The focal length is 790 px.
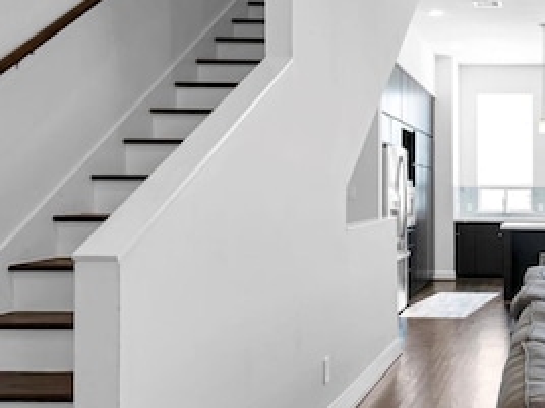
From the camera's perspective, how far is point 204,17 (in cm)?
518

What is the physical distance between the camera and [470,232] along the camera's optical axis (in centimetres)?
1111

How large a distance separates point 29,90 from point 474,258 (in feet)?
28.3

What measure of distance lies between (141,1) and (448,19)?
16.5ft

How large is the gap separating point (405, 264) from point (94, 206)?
199 inches

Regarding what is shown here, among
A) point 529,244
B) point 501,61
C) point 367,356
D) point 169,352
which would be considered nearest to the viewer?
point 169,352

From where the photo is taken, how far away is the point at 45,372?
3.08 metres

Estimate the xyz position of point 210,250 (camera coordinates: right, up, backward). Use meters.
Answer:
(-0.20, -0.16, -2.74)

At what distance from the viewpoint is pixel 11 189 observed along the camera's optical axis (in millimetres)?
3492

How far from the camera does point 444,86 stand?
1107cm

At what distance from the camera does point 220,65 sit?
4939mm

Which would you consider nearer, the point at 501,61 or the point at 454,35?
the point at 454,35

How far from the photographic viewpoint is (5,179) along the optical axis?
3.45 m

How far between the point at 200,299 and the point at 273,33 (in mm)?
1456

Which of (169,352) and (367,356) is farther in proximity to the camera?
(367,356)

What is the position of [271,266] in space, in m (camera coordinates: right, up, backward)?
(0.00, -0.26, -3.31)

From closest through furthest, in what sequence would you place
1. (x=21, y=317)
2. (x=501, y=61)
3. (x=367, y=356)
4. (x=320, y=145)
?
(x=21, y=317), (x=320, y=145), (x=367, y=356), (x=501, y=61)

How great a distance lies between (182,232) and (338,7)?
7.52ft

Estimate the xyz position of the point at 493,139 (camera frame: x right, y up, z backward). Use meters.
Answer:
(3.32, 0.99, -11.63)

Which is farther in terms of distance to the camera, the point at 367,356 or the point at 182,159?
the point at 367,356

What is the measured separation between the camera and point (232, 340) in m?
2.92

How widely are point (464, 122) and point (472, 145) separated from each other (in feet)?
1.18

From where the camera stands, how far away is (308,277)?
3.80 metres
